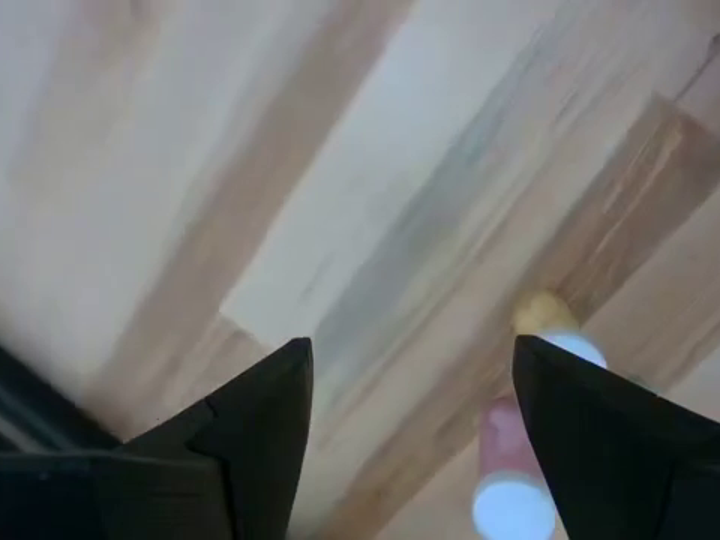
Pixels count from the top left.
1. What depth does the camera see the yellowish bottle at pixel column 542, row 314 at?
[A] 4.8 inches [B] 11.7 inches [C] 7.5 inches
C
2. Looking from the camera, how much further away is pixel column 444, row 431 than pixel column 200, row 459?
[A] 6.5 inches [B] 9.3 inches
A
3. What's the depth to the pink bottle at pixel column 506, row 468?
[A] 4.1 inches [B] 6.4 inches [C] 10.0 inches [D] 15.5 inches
B
